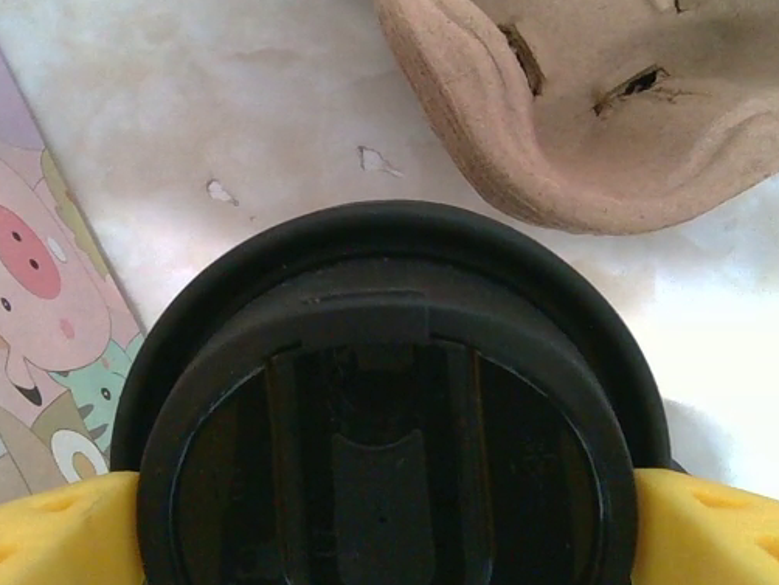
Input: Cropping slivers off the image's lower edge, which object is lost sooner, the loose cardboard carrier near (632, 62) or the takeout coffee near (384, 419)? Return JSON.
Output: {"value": "the takeout coffee"}
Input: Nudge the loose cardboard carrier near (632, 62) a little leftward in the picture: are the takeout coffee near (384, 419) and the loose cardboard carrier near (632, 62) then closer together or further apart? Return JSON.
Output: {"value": "closer together"}
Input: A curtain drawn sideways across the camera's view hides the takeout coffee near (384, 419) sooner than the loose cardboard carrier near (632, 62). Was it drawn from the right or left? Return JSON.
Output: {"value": "left"}
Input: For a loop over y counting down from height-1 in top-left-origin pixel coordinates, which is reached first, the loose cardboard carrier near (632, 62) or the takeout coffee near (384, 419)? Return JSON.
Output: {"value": "the takeout coffee"}
